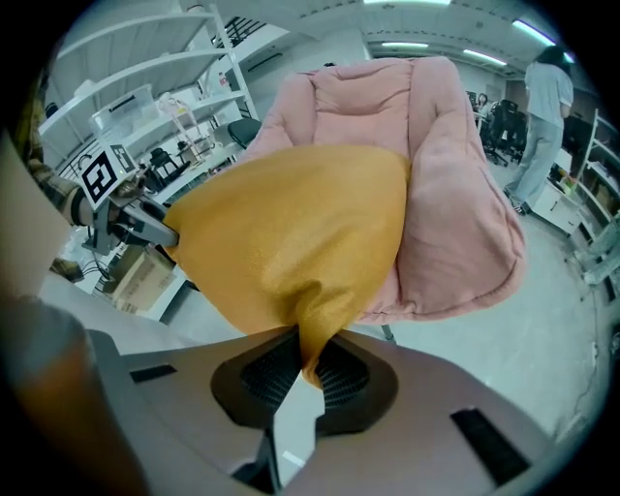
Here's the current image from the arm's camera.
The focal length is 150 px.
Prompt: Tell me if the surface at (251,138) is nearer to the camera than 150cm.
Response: Yes.

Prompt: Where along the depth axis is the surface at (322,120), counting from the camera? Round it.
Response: 44cm.

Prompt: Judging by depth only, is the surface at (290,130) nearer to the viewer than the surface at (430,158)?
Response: No.

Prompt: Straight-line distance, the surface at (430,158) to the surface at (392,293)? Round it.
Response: 24cm.

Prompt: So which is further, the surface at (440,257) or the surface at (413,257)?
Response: The surface at (413,257).

